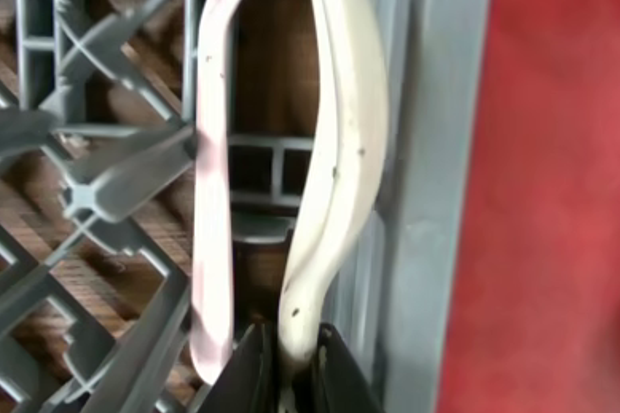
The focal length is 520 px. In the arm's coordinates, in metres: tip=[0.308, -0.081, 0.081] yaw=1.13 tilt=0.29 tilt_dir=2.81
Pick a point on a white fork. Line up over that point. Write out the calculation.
White fork: pixel (212, 118)
Where the gripper would land: (302, 221)
Gap right in the picture ≈ -0.025 m
Gap up in the picture ≈ 0.038 m
Picture right, in the arm's axes = (cos(yaw), sin(yaw)) = (cos(1.13), sin(1.13)) = (0.427, 0.904)
Picture up, in the arm's axes = (-sin(yaw), cos(yaw)) = (-0.904, 0.427)
Move = gap right × picture right + gap up × picture up = -0.025 × (0.427, 0.904) + 0.038 × (-0.904, 0.427) = (-0.045, -0.006) m
Goal = tip + move = (0.308, -0.081) + (-0.045, -0.006) = (0.263, -0.087) m
Length of the move = √((-0.045)² + (-0.006)²) = 0.045 m
Lined up to begin with (within 0.02 m)? 0.045 ≥ 0.02, so no
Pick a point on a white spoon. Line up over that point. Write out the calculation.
White spoon: pixel (338, 118)
Where the gripper would land: (302, 221)
Gap right in the picture ≈ 0.007 m
Gap up in the picture ≈ 0.043 m
Picture right, in the arm's axes = (cos(yaw), sin(yaw)) = (cos(1.13), sin(1.13)) = (0.427, 0.904)
Picture up, in the arm's axes = (-sin(yaw), cos(yaw)) = (-0.904, 0.427)
Move = gap right × picture right + gap up × picture up = 0.007 × (0.427, 0.904) + 0.043 × (-0.904, 0.427) = (-0.036, 0.025) m
Goal = tip + move = (0.308, -0.081) + (-0.036, 0.025) = (0.272, -0.056) m
Length of the move = √((-0.036)² + 0.025²) = 0.044 m
Lined up to begin with (within 0.02 m)? 0.044 ≥ 0.02, so no
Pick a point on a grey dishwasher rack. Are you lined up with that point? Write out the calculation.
Grey dishwasher rack: pixel (456, 118)
Where the gripper would land: (302, 221)
Gap right in the picture ≈ 0.025 m
Gap up in the picture ≈ 0.044 m
Picture right, in the arm's axes = (cos(yaw), sin(yaw)) = (cos(1.13), sin(1.13)) = (0.427, 0.904)
Picture up, in the arm's axes = (-sin(yaw), cos(yaw)) = (-0.904, 0.427)
Move = gap right × picture right + gap up × picture up = 0.025 × (0.427, 0.904) + 0.044 × (-0.904, 0.427) = (-0.029, 0.041) m
Goal = tip + move = (0.308, -0.081) + (-0.029, 0.041) = (0.279, -0.040) m
Length of the move = √((-0.029)² + 0.041²) = 0.050 m
Lined up (within 0.02 m)? 0.050 ≥ 0.02, so no
